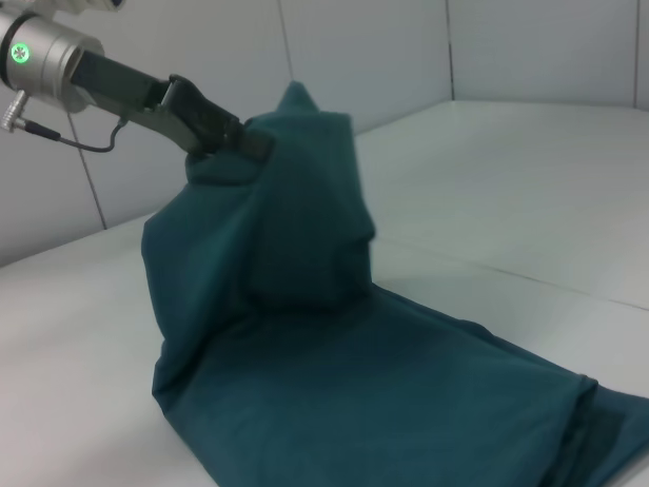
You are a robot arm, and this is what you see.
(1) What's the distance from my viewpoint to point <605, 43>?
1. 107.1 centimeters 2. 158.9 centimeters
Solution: 1
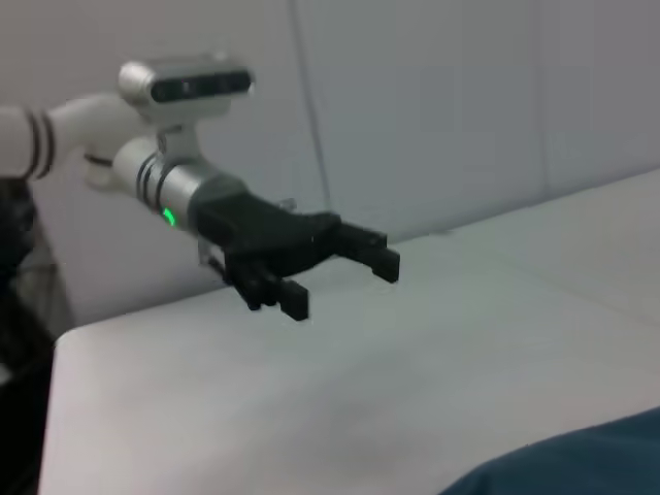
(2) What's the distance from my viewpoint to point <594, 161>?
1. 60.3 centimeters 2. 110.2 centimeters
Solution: 2
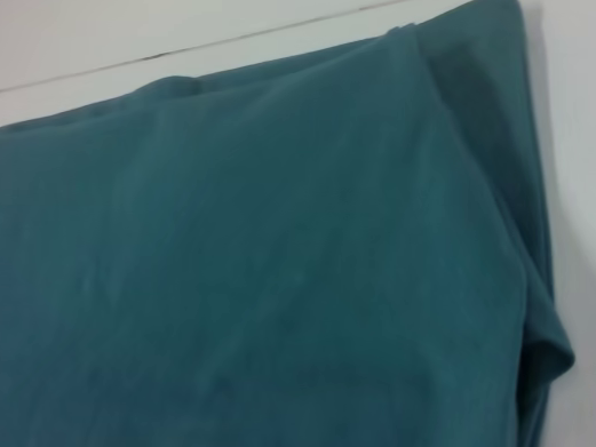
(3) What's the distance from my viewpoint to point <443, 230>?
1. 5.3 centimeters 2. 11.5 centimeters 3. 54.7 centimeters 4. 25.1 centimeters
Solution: 4
